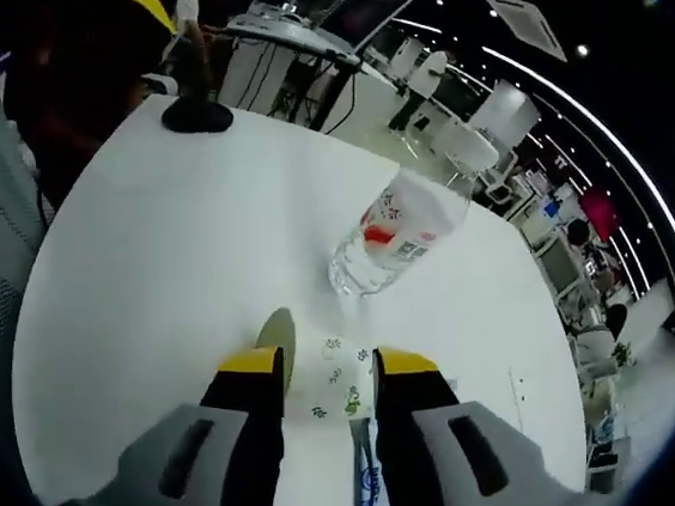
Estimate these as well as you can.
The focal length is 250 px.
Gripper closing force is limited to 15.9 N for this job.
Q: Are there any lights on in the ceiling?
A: Yes, bright strips of light are glowing on the ceiling.
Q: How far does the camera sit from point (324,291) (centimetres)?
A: Depth: 23.2 cm.
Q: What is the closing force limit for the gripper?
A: 15.9 N
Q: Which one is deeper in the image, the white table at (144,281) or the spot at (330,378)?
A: The spot at (330,378) is further away.
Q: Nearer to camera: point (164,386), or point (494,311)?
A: Pretty sure it's point (164,386).
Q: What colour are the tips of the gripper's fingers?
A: Yellow and black
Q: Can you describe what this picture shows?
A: A gripper with two fingers reaches over a round white table towards a small pale item with printed patterns, with a clear container nearby and a large room with strip lights behind.
